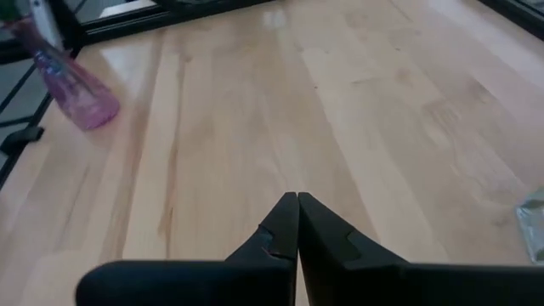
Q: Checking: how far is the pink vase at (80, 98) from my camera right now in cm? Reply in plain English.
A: About 36.0 cm from the camera.
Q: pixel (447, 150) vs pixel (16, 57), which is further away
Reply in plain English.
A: I'd go with pixel (16, 57).
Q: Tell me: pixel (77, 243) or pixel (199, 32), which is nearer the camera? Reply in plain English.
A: Pixel (77, 243) is nearer.
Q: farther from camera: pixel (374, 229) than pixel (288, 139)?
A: No.
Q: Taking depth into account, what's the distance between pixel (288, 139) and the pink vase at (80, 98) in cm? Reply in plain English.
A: Approximately 28.2 cm.
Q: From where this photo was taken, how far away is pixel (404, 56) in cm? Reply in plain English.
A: Its depth is about 38.0 cm.
